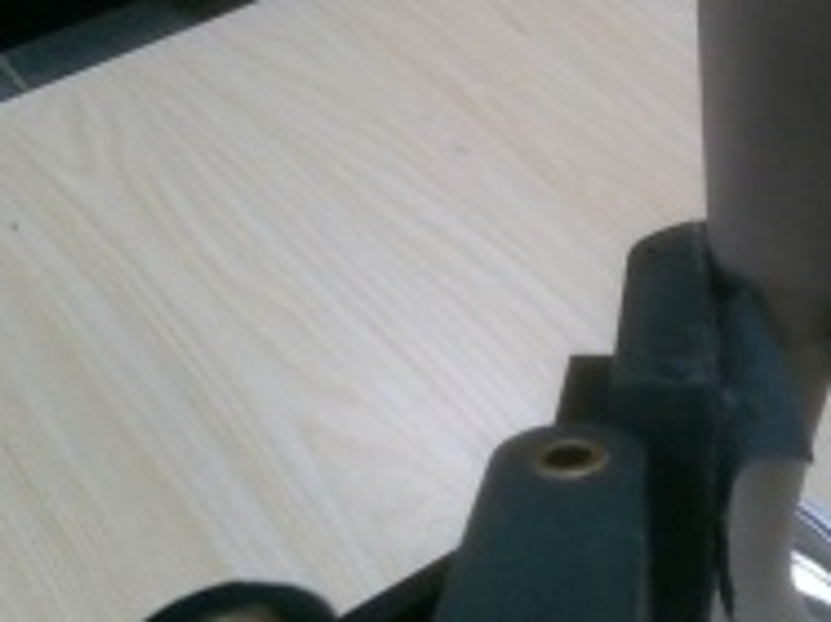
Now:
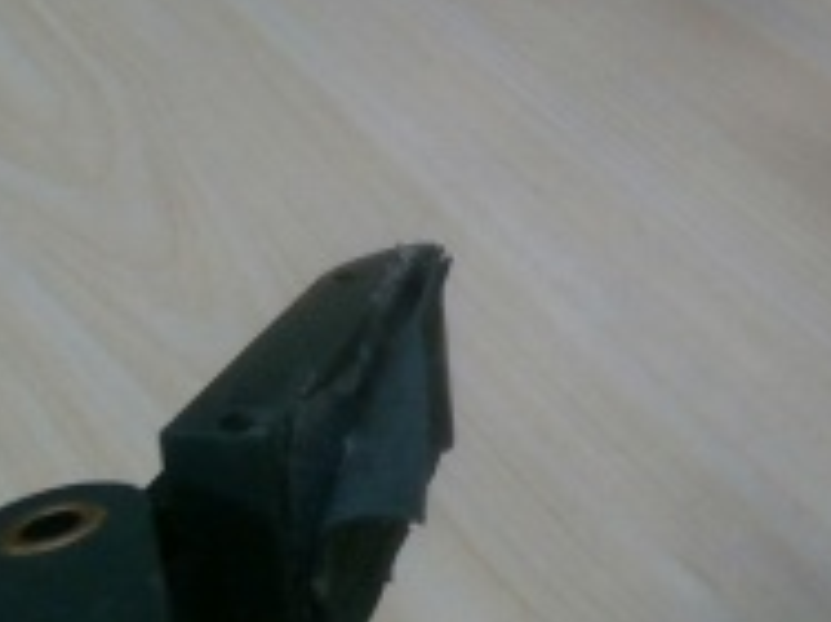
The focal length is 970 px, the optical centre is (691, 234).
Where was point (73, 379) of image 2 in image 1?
out of view
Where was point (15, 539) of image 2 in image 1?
on the gripper
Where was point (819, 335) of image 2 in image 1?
out of view
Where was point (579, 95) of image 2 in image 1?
out of view
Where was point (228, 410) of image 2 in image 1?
on the gripper
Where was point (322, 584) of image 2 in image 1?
on the gripper
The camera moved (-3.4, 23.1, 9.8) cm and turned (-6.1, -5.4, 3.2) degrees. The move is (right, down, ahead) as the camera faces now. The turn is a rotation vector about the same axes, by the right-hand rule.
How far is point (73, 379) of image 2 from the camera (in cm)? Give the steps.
In image 1: out of view, so can't triangulate
Depth ≈ 17.7 cm
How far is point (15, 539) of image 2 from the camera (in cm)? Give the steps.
In image 1: it moves with the camera, so can't triangulate
Depth ≈ 6.2 cm
